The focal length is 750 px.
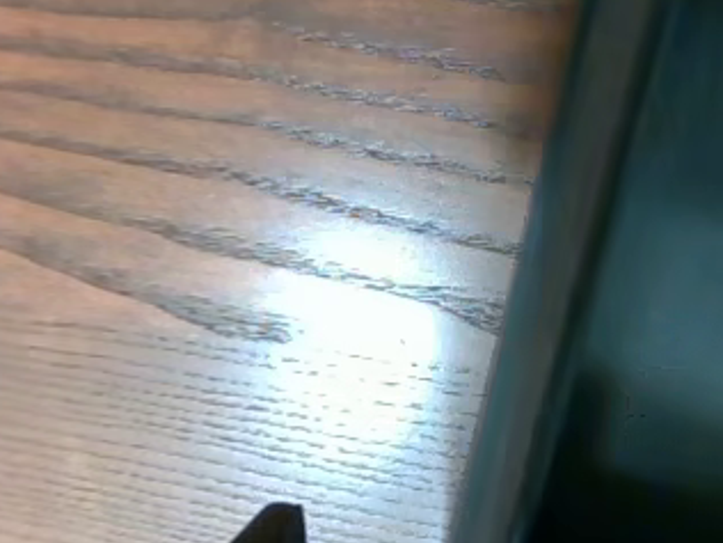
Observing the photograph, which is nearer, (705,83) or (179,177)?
(705,83)

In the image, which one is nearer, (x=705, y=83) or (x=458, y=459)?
(x=705, y=83)

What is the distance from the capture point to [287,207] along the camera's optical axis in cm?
15.8

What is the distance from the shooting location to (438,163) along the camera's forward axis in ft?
0.481

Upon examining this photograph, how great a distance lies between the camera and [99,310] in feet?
0.590

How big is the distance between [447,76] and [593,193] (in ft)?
0.118

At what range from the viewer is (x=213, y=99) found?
0.154 meters

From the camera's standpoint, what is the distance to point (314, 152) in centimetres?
15.2

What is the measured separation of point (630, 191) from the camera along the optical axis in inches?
5.43

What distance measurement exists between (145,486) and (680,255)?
0.472ft

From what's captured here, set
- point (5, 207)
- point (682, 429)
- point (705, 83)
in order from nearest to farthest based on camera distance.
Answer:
point (705, 83) → point (682, 429) → point (5, 207)

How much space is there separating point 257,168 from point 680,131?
0.274ft

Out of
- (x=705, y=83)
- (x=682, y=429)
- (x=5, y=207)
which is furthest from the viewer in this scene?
(x=5, y=207)

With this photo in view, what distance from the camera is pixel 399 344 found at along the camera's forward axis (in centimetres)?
16.3

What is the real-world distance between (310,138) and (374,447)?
2.88 inches

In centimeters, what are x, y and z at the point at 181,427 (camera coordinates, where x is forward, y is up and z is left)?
(18.6, -3.9, 4.4)

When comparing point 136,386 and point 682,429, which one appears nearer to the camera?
point 682,429

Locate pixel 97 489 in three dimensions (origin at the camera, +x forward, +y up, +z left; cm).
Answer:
(20.2, -5.8, 7.1)

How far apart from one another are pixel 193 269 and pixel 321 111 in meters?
0.048

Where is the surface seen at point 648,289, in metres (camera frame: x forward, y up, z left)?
(0.143, -0.004, -0.056)

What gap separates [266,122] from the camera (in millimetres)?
153

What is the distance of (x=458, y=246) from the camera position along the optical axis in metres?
0.151
